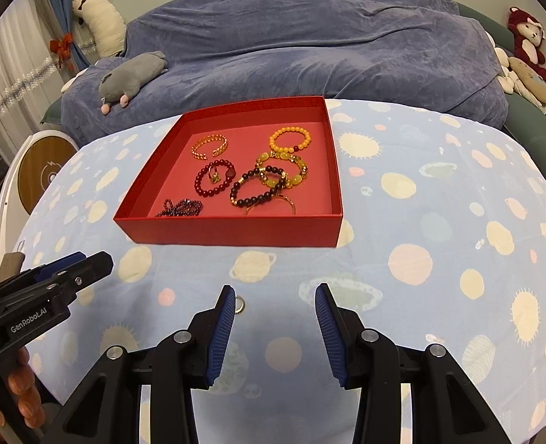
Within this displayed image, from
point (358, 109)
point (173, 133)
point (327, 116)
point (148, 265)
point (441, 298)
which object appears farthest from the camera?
point (358, 109)

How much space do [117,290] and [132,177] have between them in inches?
8.38

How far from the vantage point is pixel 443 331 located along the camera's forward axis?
150 millimetres

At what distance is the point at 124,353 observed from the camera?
62 mm

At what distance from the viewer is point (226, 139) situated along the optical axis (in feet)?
1.200

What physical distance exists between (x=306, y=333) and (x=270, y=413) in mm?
75

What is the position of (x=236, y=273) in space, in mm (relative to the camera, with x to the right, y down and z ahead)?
(-35, 48, 218)

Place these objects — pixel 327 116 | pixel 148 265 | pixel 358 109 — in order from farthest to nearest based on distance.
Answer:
pixel 358 109 → pixel 327 116 → pixel 148 265

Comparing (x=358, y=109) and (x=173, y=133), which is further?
(x=358, y=109)

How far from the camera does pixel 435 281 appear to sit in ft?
0.589

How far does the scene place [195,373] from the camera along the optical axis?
6.2 centimetres

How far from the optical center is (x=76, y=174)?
1.418 feet

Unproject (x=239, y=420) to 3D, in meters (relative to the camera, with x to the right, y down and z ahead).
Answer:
(-0.027, 0.156, 0.135)

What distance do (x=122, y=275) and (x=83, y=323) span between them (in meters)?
0.088

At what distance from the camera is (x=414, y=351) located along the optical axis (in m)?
0.069

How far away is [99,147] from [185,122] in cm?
34.4

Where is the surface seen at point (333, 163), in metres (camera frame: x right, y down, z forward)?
(0.064, -0.063, 0.240)

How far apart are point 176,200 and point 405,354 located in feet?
0.976

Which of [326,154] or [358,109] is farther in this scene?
[358,109]

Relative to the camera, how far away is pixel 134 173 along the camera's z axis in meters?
0.358

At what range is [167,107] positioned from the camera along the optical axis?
2.717 ft

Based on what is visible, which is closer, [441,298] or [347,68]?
[441,298]

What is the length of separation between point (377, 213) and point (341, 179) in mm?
63
